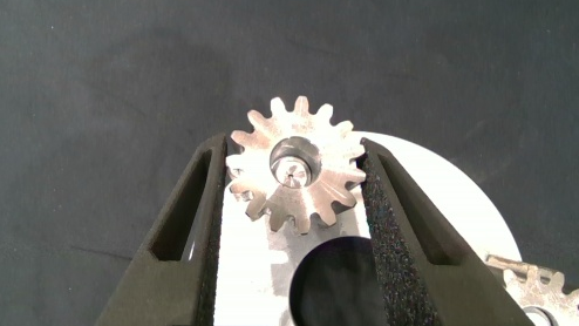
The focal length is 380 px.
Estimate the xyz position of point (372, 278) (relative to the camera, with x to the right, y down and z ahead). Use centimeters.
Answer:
(3.5, 4.9, 16.5)

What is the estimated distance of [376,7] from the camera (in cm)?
17.8

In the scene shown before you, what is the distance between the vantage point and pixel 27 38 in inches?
6.93

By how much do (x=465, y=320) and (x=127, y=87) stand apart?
0.16 meters

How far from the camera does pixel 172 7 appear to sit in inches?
7.00

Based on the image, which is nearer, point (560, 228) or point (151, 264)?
point (151, 264)

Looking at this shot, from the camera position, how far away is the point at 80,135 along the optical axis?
17.0 centimetres

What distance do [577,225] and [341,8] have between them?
138 millimetres

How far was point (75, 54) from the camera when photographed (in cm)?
17.5

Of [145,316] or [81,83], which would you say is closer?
[145,316]

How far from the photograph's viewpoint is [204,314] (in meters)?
0.07

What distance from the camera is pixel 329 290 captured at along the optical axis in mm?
163

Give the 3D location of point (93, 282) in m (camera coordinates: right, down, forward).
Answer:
(-0.088, 0.053, 0.163)

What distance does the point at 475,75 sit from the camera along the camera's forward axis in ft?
0.57

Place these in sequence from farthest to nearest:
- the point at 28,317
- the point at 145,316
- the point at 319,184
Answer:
1. the point at 28,317
2. the point at 319,184
3. the point at 145,316

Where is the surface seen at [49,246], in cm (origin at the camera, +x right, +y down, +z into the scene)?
(-10.9, 3.8, 16.5)

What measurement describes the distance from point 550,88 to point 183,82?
16.4cm

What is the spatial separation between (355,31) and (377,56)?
0.052 feet

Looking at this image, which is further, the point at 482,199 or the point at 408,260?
the point at 482,199

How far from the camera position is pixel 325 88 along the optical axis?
17.4 centimetres

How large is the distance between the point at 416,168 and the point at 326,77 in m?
0.06

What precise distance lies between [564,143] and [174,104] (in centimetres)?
17.3

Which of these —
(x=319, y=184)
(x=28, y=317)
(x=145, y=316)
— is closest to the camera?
(x=145, y=316)
